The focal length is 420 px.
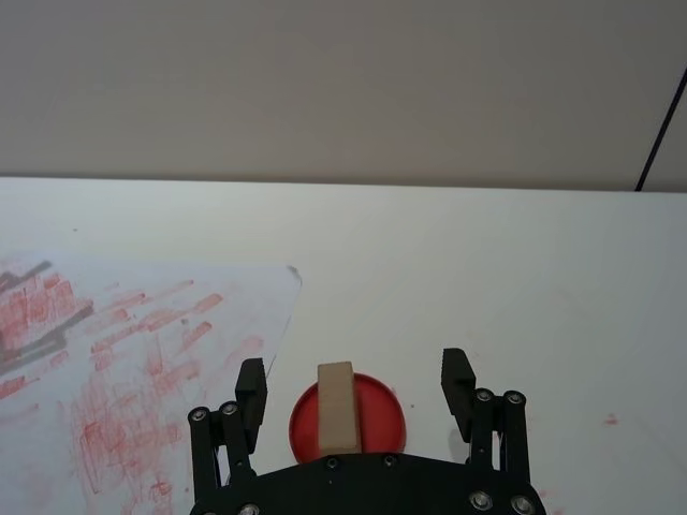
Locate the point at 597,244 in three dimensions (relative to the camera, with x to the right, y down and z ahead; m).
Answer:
(0.180, -0.009, 0.300)

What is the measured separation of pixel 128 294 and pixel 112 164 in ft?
0.567

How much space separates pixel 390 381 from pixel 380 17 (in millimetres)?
234

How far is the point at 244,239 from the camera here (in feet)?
1.092

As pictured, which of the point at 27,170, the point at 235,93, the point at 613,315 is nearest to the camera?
the point at 613,315

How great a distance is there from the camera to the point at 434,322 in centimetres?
27.1

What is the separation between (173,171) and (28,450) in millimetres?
256

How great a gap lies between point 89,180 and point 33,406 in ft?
0.775

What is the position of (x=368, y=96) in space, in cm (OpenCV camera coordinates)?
(1.7, -12.2, 31.9)

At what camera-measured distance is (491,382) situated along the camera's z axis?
243mm

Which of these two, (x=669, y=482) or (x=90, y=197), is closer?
(x=669, y=482)

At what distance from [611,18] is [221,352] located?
0.319 metres

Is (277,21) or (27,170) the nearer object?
(277,21)

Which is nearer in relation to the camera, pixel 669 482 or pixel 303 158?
pixel 669 482

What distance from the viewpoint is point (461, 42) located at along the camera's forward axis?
280 mm

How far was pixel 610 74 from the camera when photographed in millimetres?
279

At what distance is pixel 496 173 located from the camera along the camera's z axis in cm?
34.8

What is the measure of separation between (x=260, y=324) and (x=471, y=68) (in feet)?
0.750

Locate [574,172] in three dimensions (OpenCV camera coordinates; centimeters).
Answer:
(18.3, -6.8, 33.5)

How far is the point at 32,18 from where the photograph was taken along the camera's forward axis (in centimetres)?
32.2

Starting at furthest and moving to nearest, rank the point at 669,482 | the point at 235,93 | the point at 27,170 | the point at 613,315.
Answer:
the point at 27,170 → the point at 235,93 → the point at 613,315 → the point at 669,482

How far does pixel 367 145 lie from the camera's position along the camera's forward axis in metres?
0.350

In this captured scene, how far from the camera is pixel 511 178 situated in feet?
1.148
